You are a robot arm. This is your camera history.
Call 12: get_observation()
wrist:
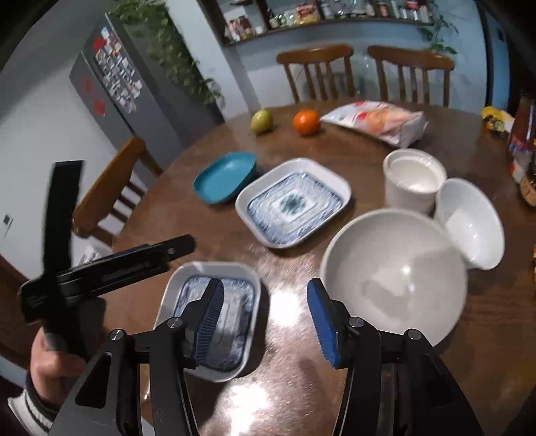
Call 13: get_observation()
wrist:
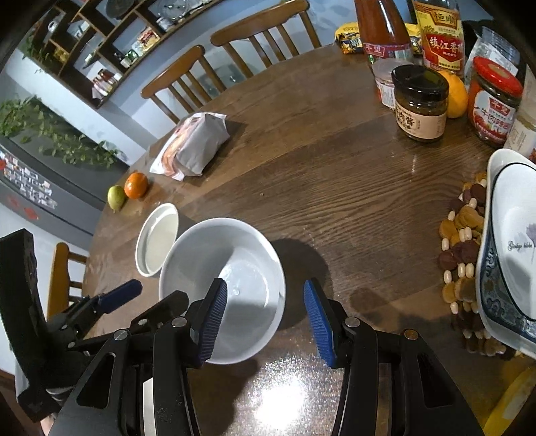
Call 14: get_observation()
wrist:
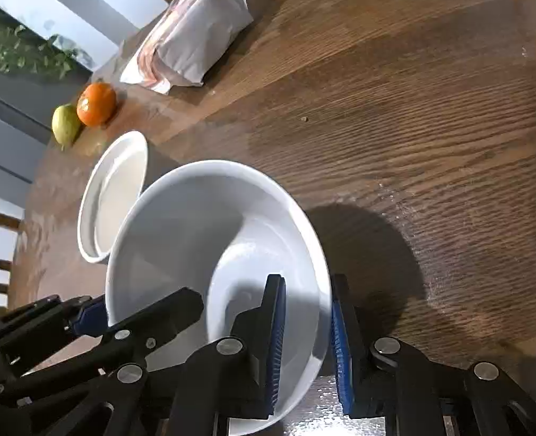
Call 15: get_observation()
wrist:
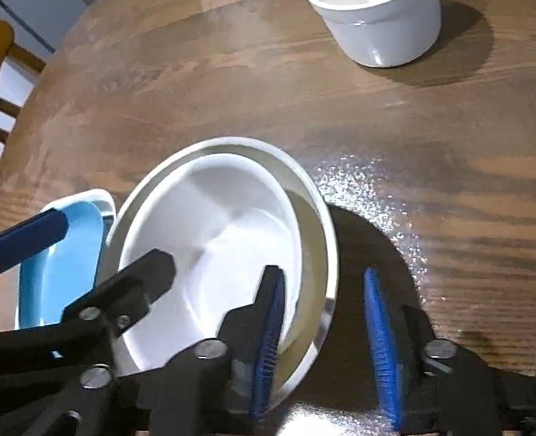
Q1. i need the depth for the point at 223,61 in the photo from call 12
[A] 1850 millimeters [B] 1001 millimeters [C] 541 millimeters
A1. [B]

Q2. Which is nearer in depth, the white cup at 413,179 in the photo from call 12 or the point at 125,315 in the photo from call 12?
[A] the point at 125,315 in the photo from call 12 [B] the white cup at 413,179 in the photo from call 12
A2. [B]

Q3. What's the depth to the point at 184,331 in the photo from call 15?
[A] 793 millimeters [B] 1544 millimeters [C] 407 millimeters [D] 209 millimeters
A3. [D]

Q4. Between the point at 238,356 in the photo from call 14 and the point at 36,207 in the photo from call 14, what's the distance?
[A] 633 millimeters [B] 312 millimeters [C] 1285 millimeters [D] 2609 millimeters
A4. [A]

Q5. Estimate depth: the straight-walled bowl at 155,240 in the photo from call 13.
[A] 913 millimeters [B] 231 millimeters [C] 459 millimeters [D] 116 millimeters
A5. [B]

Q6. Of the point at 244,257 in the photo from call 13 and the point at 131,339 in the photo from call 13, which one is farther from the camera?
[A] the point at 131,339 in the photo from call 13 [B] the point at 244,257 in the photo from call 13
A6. [B]

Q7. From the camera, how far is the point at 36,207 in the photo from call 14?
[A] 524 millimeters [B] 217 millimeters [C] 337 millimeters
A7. [A]

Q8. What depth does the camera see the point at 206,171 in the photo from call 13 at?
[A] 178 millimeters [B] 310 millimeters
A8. [B]

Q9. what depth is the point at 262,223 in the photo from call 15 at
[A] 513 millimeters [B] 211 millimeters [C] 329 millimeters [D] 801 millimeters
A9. [B]

